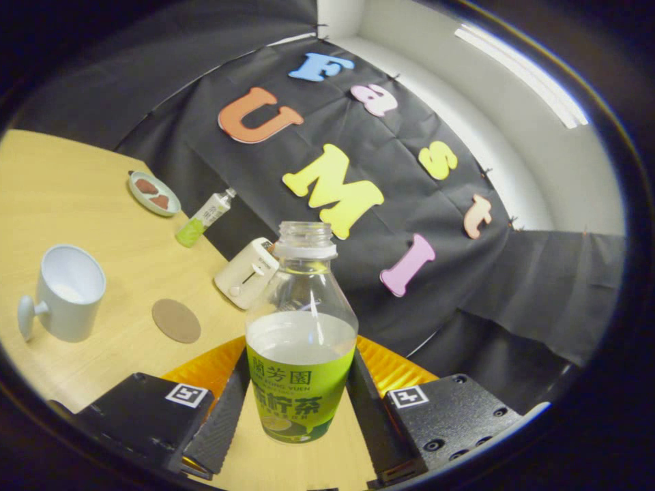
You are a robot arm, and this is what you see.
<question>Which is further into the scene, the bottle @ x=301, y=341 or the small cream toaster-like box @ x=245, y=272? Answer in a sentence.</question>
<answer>Of the bottle @ x=301, y=341 and the small cream toaster-like box @ x=245, y=272, the one farther from the camera is the small cream toaster-like box.</answer>
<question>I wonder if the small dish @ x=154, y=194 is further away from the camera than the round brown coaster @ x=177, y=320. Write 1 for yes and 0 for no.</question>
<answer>1</answer>
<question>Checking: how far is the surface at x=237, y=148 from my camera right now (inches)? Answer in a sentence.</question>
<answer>The z-distance from the camera to the surface at x=237, y=148 is 26 in.</answer>
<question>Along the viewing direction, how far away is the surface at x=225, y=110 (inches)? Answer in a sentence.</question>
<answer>Measured from the camera, the surface at x=225, y=110 is 24 in away.</answer>
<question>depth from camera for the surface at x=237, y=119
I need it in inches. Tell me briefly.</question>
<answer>The surface at x=237, y=119 sits 25 in from the camera.</answer>
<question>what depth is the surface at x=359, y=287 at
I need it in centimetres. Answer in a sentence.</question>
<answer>Measured from the camera, the surface at x=359, y=287 is 84 cm away.</answer>
